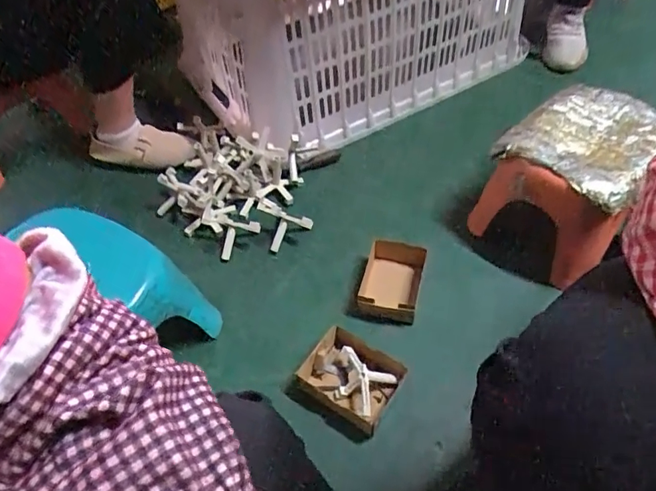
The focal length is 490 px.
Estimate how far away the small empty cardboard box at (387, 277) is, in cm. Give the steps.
Edges: (398, 241), (382, 319)
True size: about 13.8 cm
Size in the image = sqrt((398 - 382)^2 + (319 - 241)^2) = 80 px
Depth = focal length * true size / size in the image = 490 * 13.8 / 80 = 84.5 cm
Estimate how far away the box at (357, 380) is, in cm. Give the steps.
Edges: (310, 351), (388, 403)
True size: about 14.1 cm
Size in the image = sqrt((388 - 310)^2 + (403 - 351)^2) = 94 px
Depth = focal length * true size / size in the image = 490 * 14.1 / 94 = 73.5 cm
